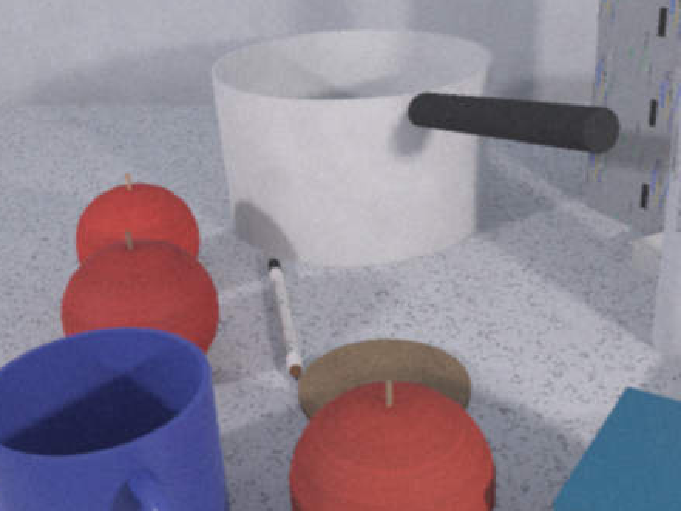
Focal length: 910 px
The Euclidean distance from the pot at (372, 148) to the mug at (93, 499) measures thirty-two centimetres.
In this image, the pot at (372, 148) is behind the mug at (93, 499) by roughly twenty-six centimetres.
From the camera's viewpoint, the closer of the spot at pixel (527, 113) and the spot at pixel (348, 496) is the spot at pixel (348, 496).
